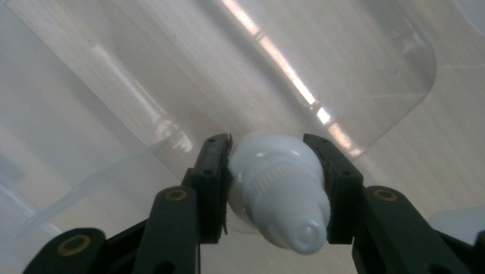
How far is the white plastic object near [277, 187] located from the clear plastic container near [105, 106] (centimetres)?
12.7 cm
